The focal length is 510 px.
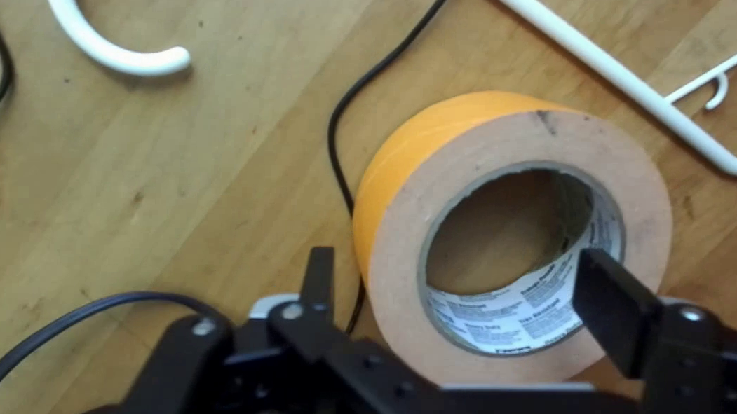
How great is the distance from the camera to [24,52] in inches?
7.46

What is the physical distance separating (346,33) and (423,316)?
113 millimetres

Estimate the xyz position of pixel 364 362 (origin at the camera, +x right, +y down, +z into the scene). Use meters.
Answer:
(-0.001, 0.028, 0.093)

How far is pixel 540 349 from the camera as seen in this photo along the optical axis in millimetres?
198

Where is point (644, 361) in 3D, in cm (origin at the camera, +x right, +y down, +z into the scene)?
(6.8, 3.8, 12.7)

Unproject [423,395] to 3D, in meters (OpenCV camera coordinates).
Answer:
(0.009, 0.031, 0.084)

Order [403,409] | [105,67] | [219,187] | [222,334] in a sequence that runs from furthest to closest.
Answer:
[219,187] > [105,67] > [222,334] > [403,409]

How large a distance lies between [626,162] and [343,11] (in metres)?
0.117

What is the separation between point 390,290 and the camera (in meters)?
0.178

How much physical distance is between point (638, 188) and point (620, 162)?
0.044 ft

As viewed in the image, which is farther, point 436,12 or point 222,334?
point 436,12

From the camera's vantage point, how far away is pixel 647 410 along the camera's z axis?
0.080m

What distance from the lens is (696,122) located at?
236 mm

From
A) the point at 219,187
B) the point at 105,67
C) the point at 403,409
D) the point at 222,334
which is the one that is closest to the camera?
the point at 403,409

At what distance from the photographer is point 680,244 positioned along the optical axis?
0.259 m

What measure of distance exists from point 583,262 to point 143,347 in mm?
197

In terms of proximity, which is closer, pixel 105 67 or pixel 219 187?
pixel 105 67

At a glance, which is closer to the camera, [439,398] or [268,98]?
[439,398]

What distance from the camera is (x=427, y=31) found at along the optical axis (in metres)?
0.207

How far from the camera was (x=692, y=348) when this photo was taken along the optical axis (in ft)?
0.326

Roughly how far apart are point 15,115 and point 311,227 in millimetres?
124

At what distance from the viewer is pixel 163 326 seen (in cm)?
23.8

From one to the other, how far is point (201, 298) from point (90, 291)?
0.048 m
